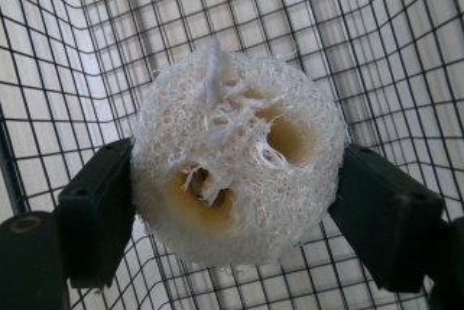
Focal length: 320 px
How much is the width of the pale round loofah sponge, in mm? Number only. 50
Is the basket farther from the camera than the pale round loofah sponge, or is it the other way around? basket
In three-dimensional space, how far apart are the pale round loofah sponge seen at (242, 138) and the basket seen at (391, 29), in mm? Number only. 126
